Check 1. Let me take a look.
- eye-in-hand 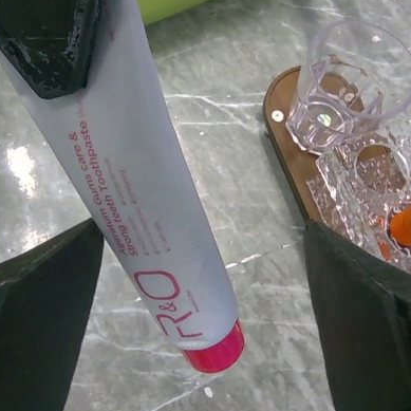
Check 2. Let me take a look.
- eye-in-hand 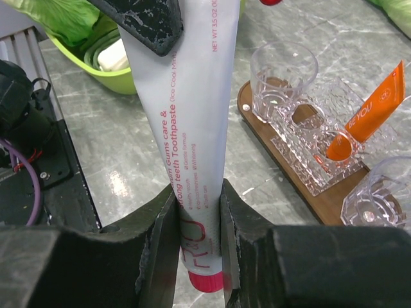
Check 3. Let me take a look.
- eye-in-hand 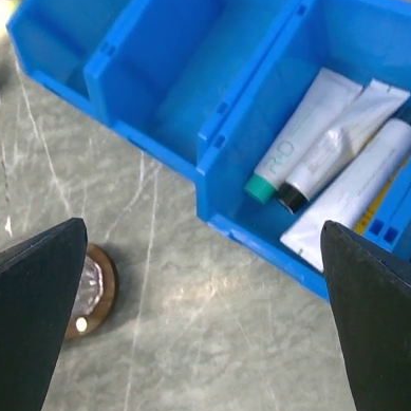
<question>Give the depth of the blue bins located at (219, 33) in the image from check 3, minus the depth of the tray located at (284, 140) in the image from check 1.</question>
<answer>13.8 cm.</answer>
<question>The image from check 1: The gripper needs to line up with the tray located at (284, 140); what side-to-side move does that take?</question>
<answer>Right by 6.5 cm.</answer>
